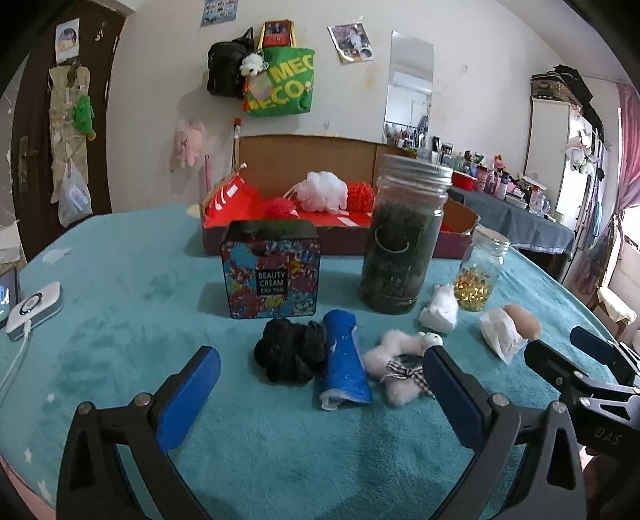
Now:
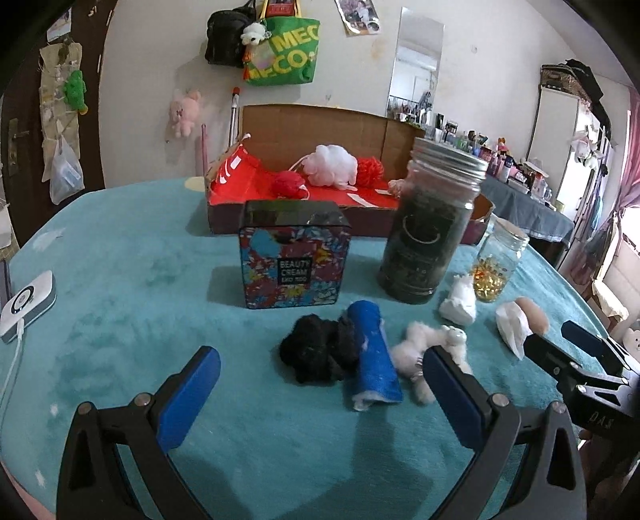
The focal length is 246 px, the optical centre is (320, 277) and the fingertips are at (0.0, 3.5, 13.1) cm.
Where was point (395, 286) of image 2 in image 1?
[374, 298]
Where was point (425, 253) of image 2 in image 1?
[398, 262]
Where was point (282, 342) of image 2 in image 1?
[256, 345]
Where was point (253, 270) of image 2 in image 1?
[235, 280]
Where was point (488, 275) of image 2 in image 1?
[472, 284]
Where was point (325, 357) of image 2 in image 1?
[291, 357]
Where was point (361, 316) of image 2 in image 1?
[334, 323]
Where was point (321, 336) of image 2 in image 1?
[288, 337]
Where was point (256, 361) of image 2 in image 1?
[235, 362]
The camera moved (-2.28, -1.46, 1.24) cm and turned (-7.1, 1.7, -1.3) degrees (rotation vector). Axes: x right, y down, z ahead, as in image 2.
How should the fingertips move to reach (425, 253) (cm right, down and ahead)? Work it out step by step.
Same point in image 1: (398, 262)
Lens distortion: too large to triangulate
Estimated depth ≈ 16.8 cm
Right of the camera ≈ 7.7 cm
Down from the camera ≈ -1.8 cm
From the fingertips = (right, down, depth) - fingertips = (7.7, -1.8, 16.8) - (0.0, 3.5, 13.1) = (7.7, -5.3, 3.7) cm
If I closed now, would that point be between the fingertips? no
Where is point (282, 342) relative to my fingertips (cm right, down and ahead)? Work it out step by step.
Same point in image 1: (256, 345)
Lens distortion: too large to triangulate
Estimated depth ≈ 13.6 cm
Right of the camera = (x - centre x) × depth / focal length = (282 - 320) × 13.6 / 246 = -2.1 cm
Down from the camera = (y - centre y) × depth / focal length = (342 - 277) × 13.6 / 246 = 3.6 cm
From the fingertips = (right, down, depth) - fingertips = (-2.1, 3.6, 13.6) - (0.0, 3.5, 13.1) = (-2.1, 0.1, 0.5) cm
If I closed now, would that point be between the fingertips? maybe
